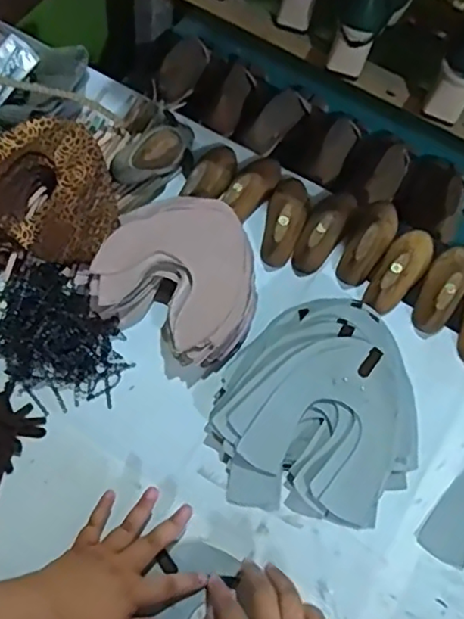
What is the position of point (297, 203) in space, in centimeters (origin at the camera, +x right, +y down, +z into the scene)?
(8.3, -13.5, 79.0)

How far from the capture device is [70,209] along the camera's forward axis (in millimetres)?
693

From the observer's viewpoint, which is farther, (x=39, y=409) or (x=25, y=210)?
(x=25, y=210)

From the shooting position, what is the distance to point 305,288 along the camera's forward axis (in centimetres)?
77.6

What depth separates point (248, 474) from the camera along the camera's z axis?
64.0 centimetres

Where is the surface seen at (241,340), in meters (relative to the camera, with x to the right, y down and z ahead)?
(0.010, 0.037, 0.725)

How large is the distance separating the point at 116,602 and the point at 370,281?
48.7 cm

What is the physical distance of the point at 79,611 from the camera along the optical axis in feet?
1.588

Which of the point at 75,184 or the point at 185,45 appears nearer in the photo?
the point at 75,184

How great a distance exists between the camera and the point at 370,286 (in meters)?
0.772

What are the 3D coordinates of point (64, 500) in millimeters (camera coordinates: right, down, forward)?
(-174, 199, 603)

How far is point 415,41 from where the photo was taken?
108.7 cm

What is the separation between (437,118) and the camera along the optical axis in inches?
30.77

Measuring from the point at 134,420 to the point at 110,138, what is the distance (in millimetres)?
395

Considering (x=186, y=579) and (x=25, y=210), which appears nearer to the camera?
(x=186, y=579)

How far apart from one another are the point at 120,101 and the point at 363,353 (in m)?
0.524

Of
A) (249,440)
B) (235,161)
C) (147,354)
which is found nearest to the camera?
(249,440)

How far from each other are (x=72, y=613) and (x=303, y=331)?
14.32 inches

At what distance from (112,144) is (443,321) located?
0.485 metres

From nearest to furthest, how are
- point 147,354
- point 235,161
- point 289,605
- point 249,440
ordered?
point 289,605 < point 249,440 < point 147,354 < point 235,161

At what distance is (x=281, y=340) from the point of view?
2.211 ft

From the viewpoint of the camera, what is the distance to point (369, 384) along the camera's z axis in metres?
0.660

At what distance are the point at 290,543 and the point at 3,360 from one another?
375 millimetres
